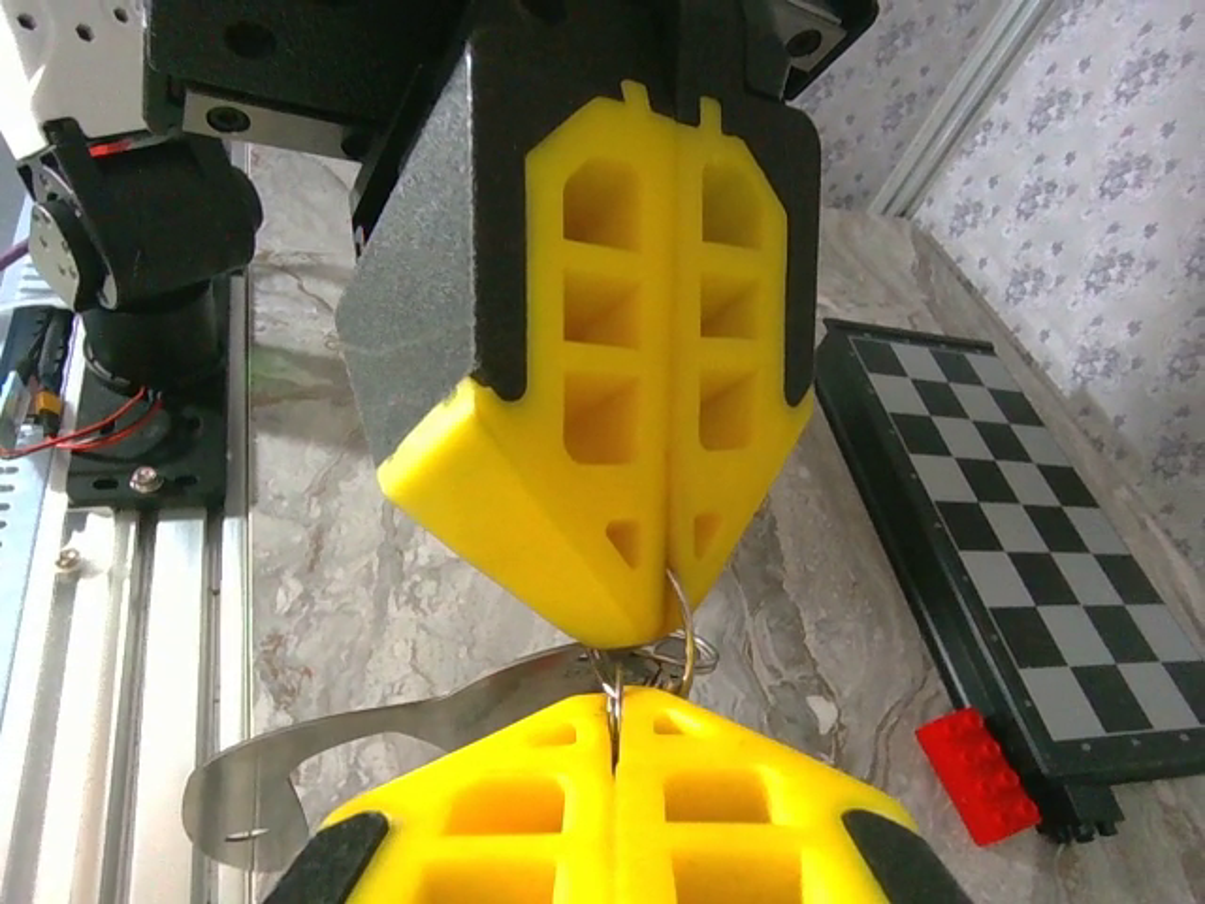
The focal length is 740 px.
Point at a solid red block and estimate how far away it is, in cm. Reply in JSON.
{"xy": [981, 782], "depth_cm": 38.8}
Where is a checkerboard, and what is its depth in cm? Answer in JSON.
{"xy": [1027, 588], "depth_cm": 46.6}
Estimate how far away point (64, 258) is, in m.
0.315
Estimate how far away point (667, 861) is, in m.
0.058
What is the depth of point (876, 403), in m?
0.541
